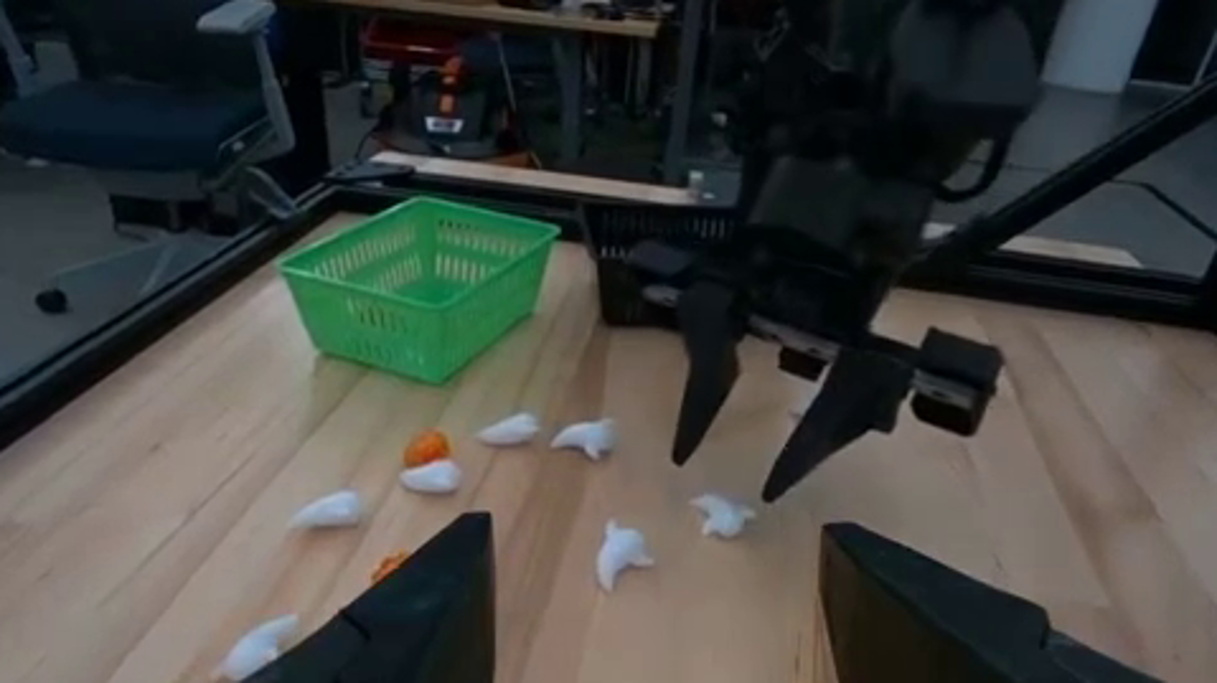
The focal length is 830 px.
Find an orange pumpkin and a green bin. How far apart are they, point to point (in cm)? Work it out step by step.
Orange pumpkin: pixel (428, 450), depth ≈ 40.4 cm
Green bin: pixel (433, 318), depth ≈ 44.1 cm
Offset across the image ≈ 7.0 cm
Depth offset = 44.1 - 40.4 = 3.7 cm
Distance = sqrt(offset across the image^2 + depth offset^2) = sqrt(7.0^2 + 3.7^2) = 7.9 cm
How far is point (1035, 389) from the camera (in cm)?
53.2
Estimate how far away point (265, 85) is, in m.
2.045
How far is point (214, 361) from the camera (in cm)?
47.5
